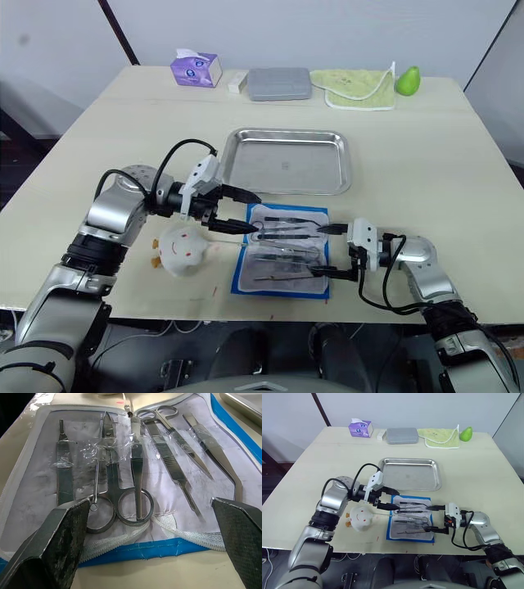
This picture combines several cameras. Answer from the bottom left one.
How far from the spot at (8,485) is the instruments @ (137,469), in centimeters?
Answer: around 8.1 centimeters
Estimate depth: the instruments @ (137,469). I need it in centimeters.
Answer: around 12.4 centimeters
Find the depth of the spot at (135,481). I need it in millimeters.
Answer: around 118 millimeters
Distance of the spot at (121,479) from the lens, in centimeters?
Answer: around 12.0 centimeters
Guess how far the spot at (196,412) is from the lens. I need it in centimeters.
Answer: around 18.0 centimeters
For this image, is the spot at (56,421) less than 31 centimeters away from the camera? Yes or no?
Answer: yes
